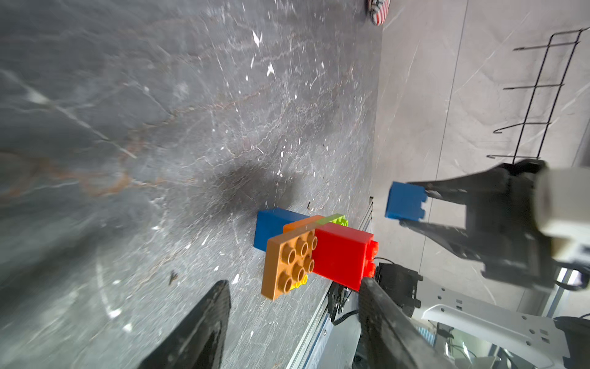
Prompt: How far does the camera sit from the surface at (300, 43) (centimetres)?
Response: 20.9 cm

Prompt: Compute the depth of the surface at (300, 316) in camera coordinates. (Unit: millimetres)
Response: 298 mm

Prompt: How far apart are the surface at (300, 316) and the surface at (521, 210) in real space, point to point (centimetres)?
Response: 27.3 cm

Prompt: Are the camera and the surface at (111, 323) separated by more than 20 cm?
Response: nope

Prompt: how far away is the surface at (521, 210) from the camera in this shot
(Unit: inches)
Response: 6.6 in

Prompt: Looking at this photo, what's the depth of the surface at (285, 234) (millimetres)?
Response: 130 mm

